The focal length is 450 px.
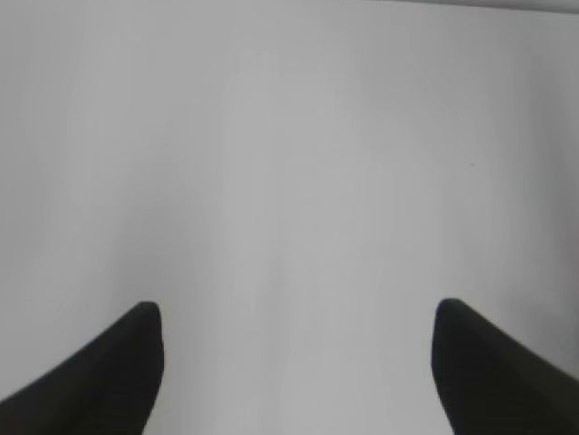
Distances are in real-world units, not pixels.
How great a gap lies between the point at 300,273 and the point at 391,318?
0.081 meters

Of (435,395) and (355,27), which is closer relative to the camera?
(435,395)

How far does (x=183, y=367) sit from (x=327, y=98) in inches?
10.13

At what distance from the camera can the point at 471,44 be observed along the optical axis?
17.54 inches

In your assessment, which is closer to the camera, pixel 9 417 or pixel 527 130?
pixel 9 417

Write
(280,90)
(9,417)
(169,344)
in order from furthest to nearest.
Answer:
(280,90)
(169,344)
(9,417)

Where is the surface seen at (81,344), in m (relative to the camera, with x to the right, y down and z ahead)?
(-0.152, 0.092, 0.334)

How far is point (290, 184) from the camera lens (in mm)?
385

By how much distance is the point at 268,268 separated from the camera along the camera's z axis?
1.193 ft

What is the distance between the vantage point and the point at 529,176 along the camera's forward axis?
0.412 metres

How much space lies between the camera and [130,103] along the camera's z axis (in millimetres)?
388

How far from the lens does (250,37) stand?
0.420 metres

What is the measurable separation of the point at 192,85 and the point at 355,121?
5.91 inches

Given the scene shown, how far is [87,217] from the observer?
14.11 inches

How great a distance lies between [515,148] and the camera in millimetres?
419

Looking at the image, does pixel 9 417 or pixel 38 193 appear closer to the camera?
pixel 9 417

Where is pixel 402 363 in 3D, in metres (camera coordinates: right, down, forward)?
(0.088, 0.113, 0.356)

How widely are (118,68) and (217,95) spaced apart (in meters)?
0.090

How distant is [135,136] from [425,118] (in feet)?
0.854

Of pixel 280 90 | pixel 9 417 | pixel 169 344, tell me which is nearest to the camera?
pixel 9 417

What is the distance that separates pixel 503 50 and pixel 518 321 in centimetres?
26.2

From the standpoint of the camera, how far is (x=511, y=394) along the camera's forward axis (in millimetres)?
81

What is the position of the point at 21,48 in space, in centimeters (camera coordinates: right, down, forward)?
(-23.3, -14.7, 39.1)
